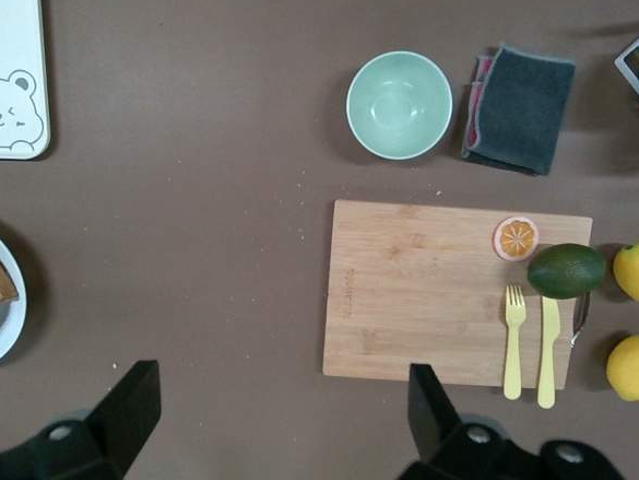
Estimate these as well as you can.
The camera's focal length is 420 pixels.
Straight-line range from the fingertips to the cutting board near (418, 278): 409 mm.
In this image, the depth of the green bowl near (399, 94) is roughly 507 mm.
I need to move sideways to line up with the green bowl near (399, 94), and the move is 114 mm right.
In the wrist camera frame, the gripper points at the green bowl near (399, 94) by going up.
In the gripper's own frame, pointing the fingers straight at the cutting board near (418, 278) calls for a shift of 147 mm right and 60 mm down.
